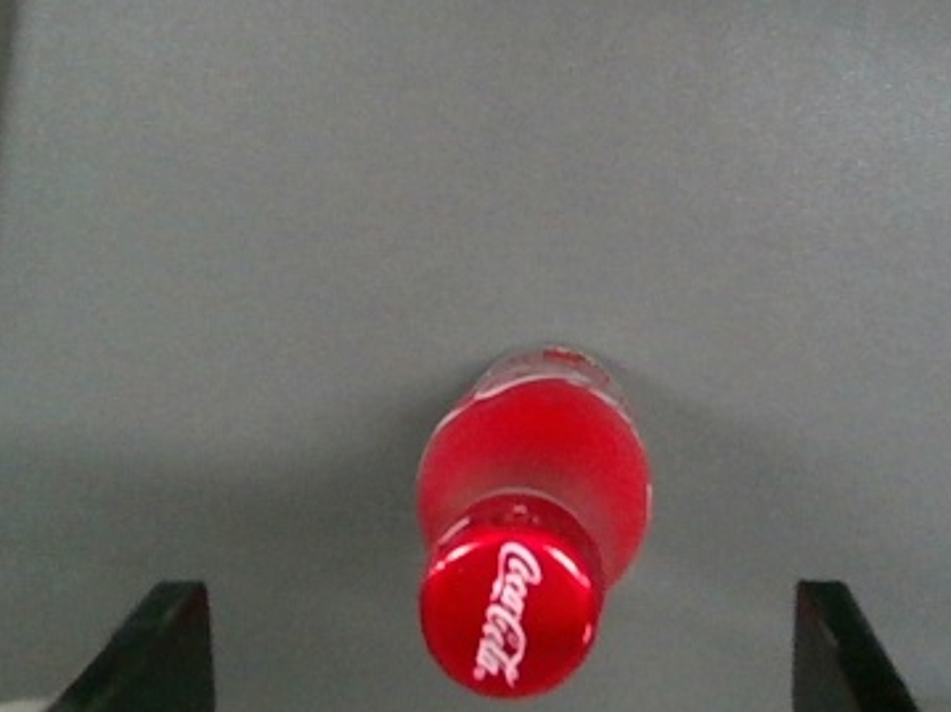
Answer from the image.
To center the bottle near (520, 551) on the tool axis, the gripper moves 0.4 cm to the right and 0.9 cm up.
